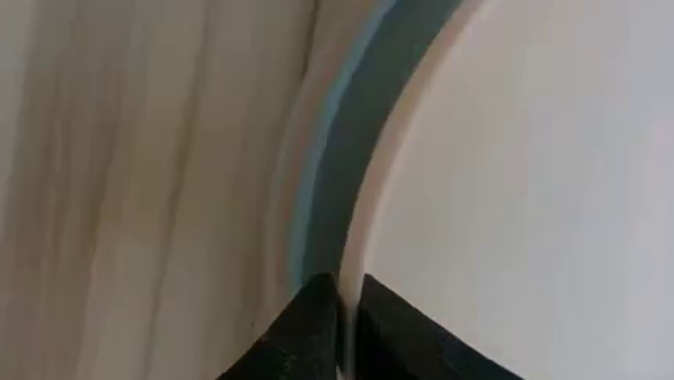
The camera sees the spot at pixel (x=624, y=209) at a depth of 0.147m.
From the spot at pixel (x=599, y=324) to the spot at pixel (x=621, y=120) it is 0.058m.
The depth of the spot at pixel (x=197, y=8) is 0.163m.
